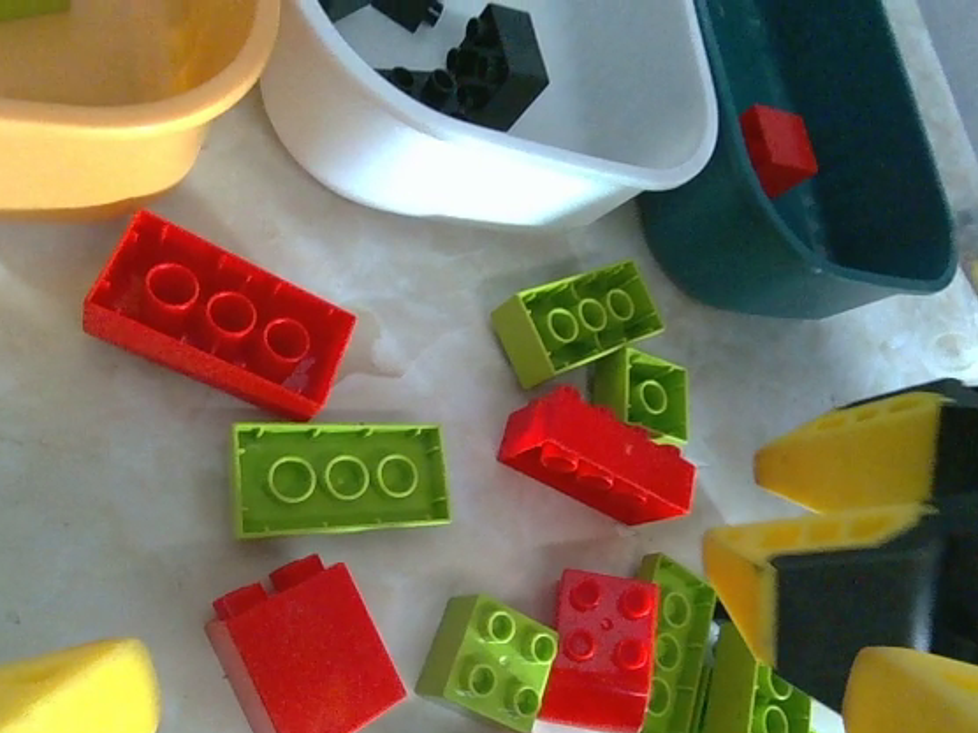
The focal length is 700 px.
> Which way does the long lime brick at column 340, row 478 travel if it's shoved inward, toward the photo's middle, left or right?
Right
> For a grab at the centre of this view, which way would the grab be too far relative to the long lime brick at column 340, row 478, left or right?
Right
